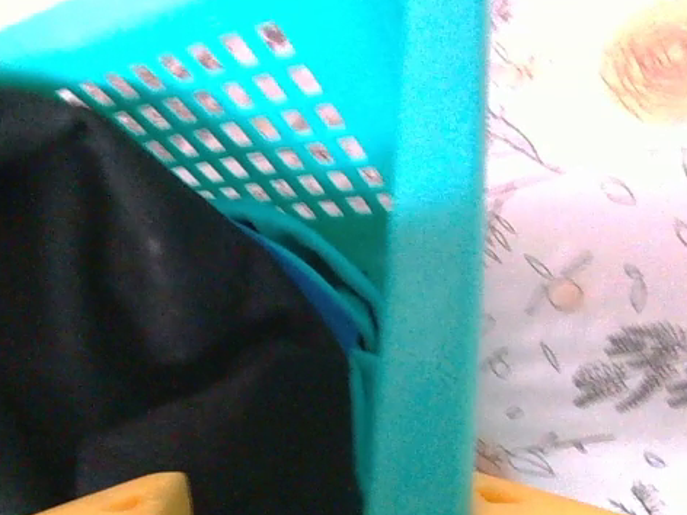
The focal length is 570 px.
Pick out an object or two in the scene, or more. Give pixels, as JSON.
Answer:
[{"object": "mesh wall", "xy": [430, 223]}]

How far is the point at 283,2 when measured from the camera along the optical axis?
120mm

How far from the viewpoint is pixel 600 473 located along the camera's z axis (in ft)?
0.497

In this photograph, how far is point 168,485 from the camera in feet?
0.268

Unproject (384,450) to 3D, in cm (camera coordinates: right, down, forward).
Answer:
(0.5, 2.4, 7.1)

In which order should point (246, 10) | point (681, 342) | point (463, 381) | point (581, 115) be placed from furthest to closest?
point (581, 115) → point (681, 342) → point (246, 10) → point (463, 381)

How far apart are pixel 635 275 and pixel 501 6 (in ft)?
0.343

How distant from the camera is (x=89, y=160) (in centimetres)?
13.3

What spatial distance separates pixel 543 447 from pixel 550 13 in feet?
0.452

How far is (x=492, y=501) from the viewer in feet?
0.259

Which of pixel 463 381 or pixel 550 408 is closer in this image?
pixel 463 381

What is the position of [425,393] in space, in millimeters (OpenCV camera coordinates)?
(10, 17, 71)

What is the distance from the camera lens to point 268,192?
0.610 feet

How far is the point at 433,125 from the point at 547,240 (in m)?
0.106

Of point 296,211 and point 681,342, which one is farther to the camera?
point 296,211

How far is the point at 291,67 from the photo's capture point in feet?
0.461

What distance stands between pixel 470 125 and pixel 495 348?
0.355 feet

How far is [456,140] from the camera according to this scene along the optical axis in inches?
3.12
